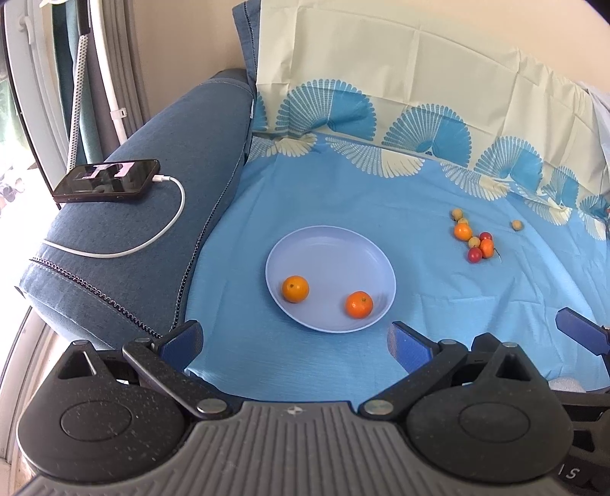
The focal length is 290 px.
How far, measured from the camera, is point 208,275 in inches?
15.01

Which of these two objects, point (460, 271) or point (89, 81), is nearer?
point (460, 271)

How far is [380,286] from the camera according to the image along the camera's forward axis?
413mm

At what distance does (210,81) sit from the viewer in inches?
24.46

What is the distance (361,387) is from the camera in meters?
0.323

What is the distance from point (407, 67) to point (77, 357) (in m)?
0.767

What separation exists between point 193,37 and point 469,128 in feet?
2.859

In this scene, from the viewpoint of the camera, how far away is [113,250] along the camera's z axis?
0.831ft

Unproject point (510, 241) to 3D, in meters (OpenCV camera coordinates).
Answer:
(0.489, -0.033, 0.515)

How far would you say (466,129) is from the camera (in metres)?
0.618

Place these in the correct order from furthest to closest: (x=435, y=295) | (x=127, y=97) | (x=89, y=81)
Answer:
(x=127, y=97), (x=89, y=81), (x=435, y=295)

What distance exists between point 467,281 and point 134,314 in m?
0.508

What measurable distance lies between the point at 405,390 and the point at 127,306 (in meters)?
0.271

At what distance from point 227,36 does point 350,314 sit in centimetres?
84.5

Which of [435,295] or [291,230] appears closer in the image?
[435,295]

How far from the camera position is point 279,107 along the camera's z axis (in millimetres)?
626

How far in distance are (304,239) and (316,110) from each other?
1.217ft

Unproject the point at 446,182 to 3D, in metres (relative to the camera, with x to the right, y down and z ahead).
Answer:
(0.375, -0.182, 0.626)

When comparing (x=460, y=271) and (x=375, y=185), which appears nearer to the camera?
(x=460, y=271)

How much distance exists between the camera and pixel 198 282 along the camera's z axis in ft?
1.192

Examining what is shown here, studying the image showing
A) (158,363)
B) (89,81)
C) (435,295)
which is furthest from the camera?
(89,81)

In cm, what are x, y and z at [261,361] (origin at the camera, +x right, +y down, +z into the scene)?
(-4.4, 13.0, 33.2)

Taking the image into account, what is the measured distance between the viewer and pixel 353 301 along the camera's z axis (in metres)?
0.374
